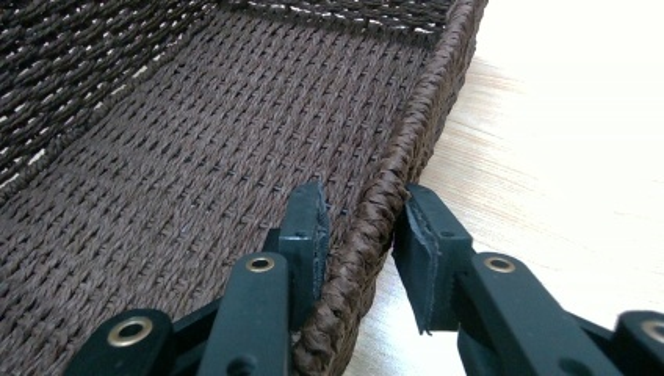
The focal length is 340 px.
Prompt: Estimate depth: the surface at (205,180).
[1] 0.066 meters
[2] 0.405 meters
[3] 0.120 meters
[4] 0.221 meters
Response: 4

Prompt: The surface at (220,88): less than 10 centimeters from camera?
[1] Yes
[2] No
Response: 2

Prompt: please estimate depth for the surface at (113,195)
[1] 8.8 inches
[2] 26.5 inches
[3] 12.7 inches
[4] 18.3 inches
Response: 1

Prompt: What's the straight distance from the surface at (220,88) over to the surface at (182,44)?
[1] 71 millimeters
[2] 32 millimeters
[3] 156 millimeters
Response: 1

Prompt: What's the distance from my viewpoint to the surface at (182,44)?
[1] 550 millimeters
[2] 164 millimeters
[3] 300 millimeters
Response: 3

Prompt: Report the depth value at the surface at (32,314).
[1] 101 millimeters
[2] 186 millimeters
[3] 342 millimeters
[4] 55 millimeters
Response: 2

